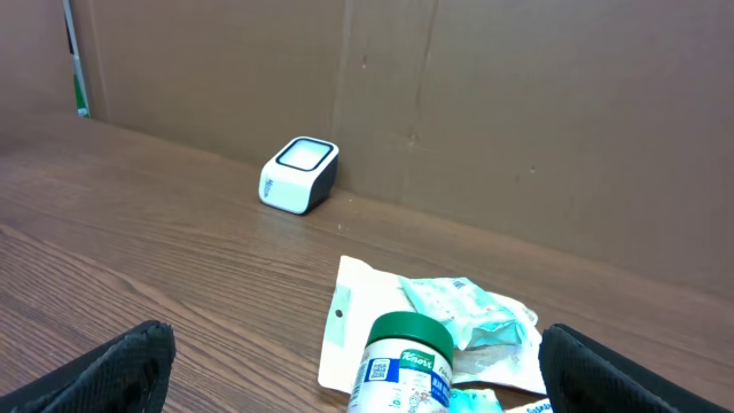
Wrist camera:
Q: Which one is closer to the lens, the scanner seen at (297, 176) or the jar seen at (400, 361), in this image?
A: The jar
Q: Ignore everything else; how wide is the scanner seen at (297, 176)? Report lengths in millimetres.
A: 114mm
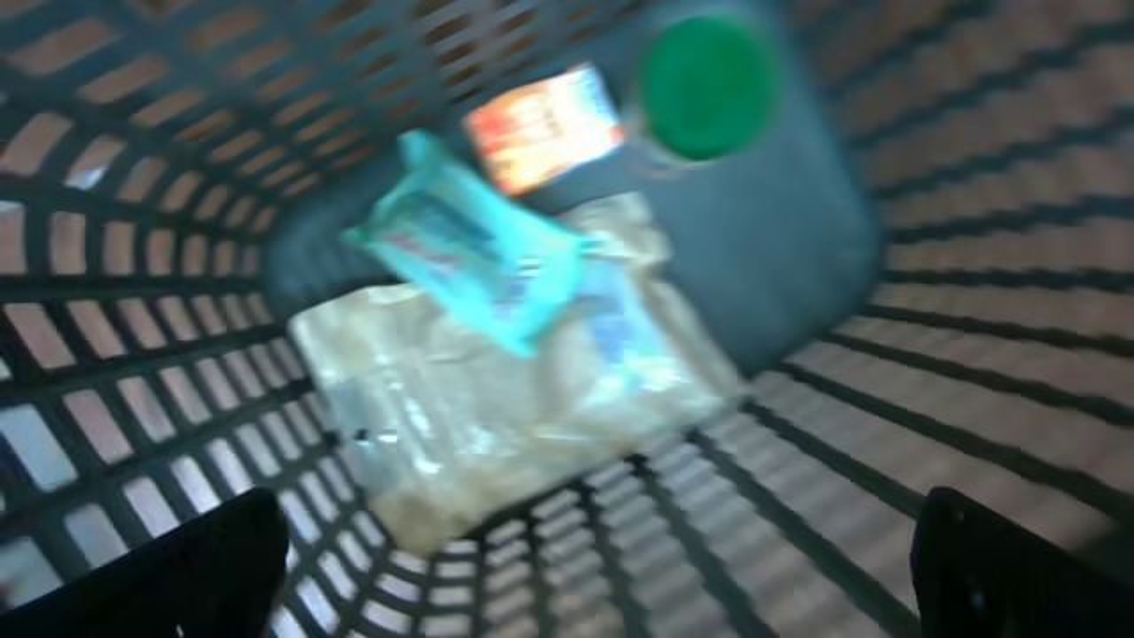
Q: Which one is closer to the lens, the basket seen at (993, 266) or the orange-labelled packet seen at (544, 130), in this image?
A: The basket
